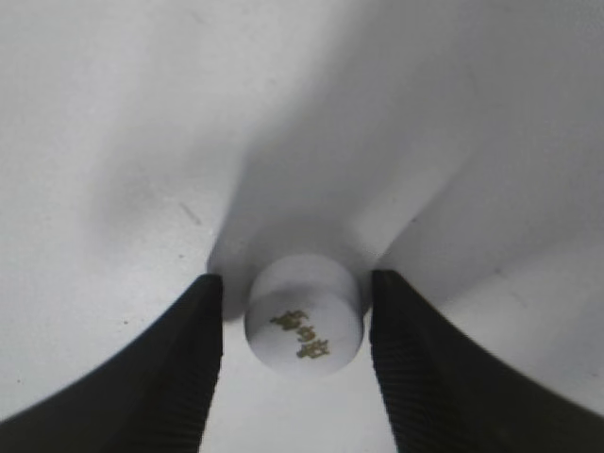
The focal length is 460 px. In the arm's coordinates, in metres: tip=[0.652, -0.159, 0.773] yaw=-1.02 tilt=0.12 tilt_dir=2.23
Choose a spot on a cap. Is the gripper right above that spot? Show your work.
Cap: at (304, 321)
Spot straight below the gripper: (299, 306)
Error right in the picture: about 0.003 m
Error up in the picture: about 0.009 m (measured parallel to the ground, though from here the point appears below the landing spot)
Picture right, in the arm's axes = (cos(yaw), sin(yaw)) = (cos(-1.02), sin(-1.02)) = (0.523, -0.852)
Picture up, in the arm's axes = (-sin(yaw), cos(yaw)) = (0.852, 0.523)
Move = error right * picture right + error up * picture up = 0.003 * (0.523, -0.852) + 0.009 * (0.852, 0.523) = (0.009, 0.002) m
Target = tip + move = (0.652, -0.159) + (0.009, 0.002) = (0.661, -0.157) m
Distance to move = sqrt(0.009^2 + 0.002^2) = 0.009 m
Lined up (within 0.02 m)? 0.009 < 0.02, so yes
